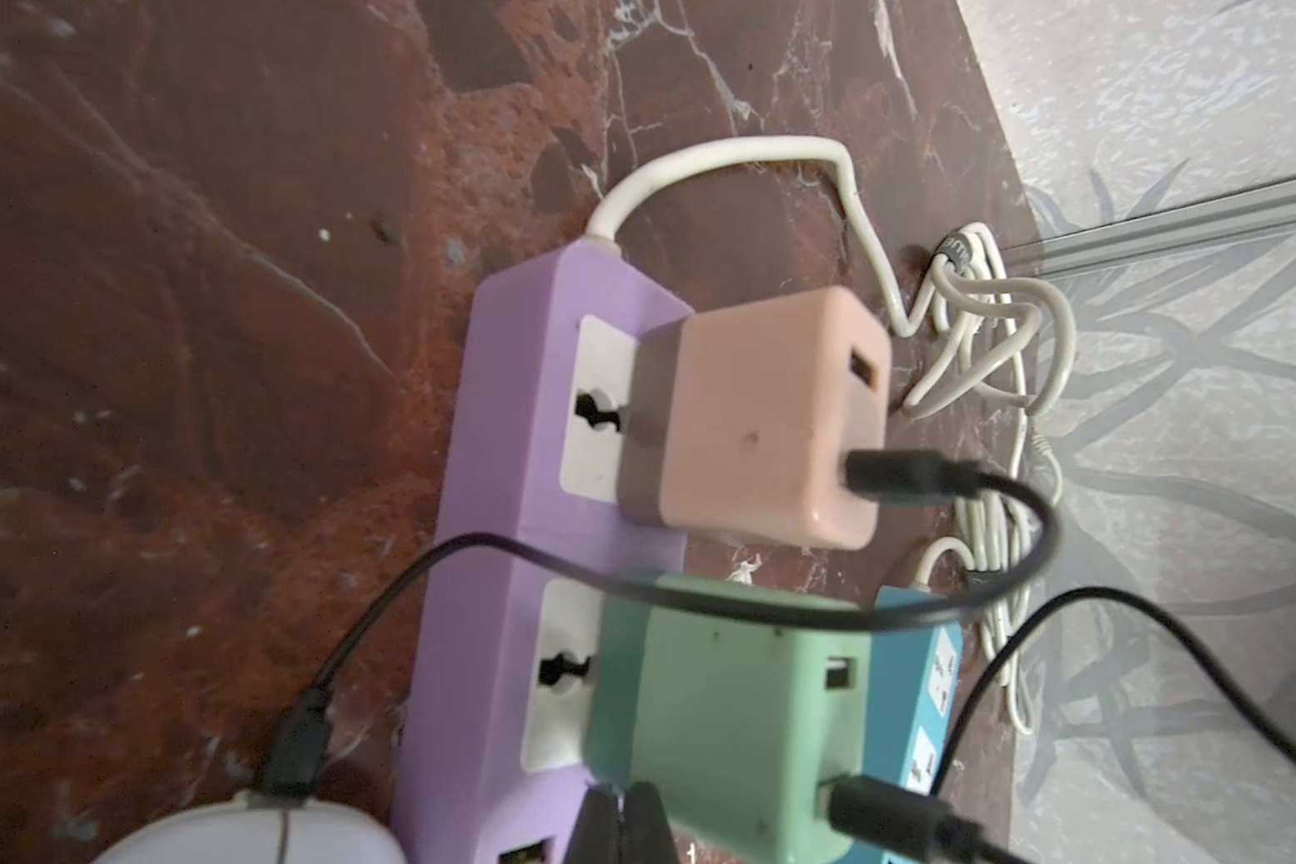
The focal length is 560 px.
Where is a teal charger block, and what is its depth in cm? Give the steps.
Location: (729, 707)
Edges: (589, 723), (860, 761)
Apparent size = sqrt((860 - 589)^2 + (761 - 723)^2) = 274 px
Actual size: about 4.9 cm
Depth = focal length * actual size / apparent size = 560 * 4.9 / 274 = 10.0 cm
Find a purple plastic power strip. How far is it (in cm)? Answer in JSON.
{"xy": [473, 807], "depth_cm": 9.7}
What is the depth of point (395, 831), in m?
0.112
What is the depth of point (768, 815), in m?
0.086
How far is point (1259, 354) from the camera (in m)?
0.545
